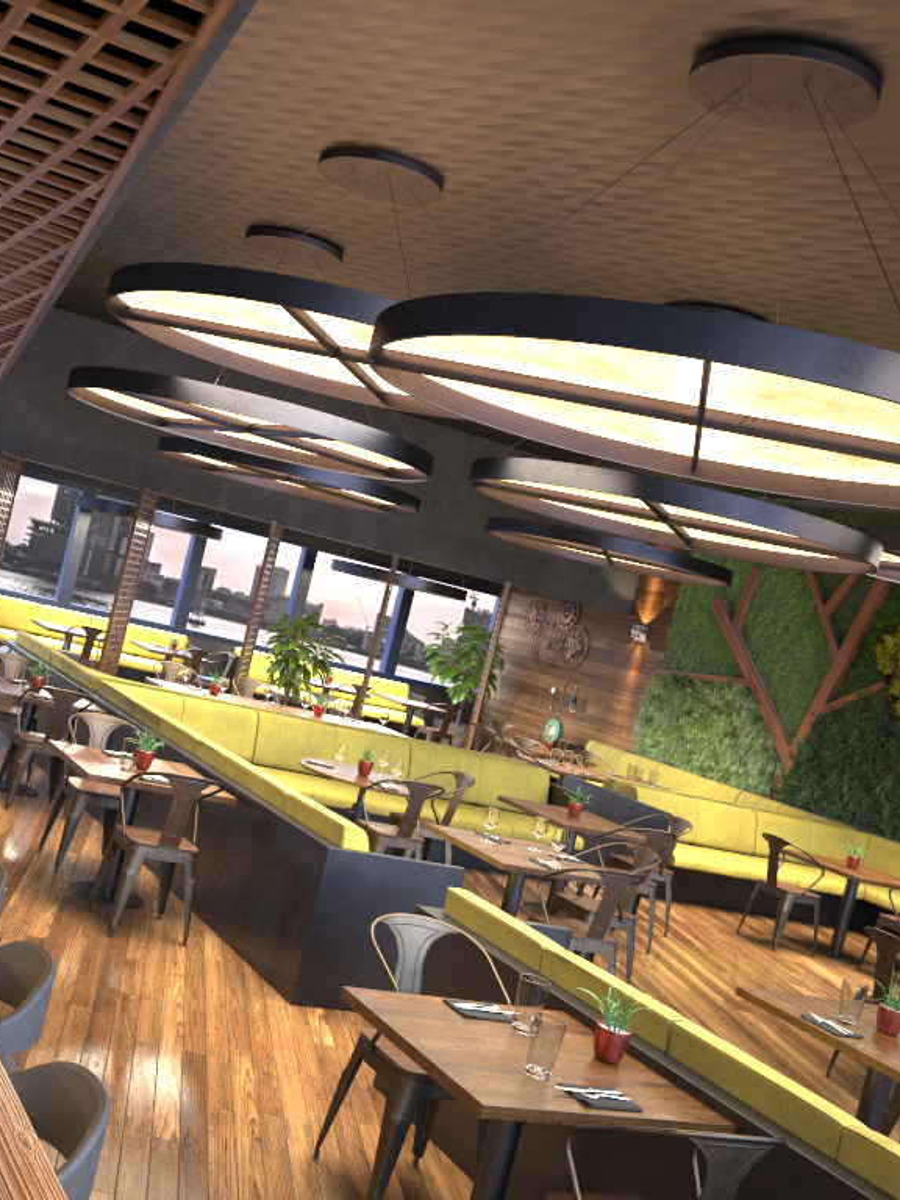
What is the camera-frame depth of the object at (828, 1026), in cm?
570.5
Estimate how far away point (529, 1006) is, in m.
4.48
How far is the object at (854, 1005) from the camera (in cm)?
581.1
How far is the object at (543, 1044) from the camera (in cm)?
411.2
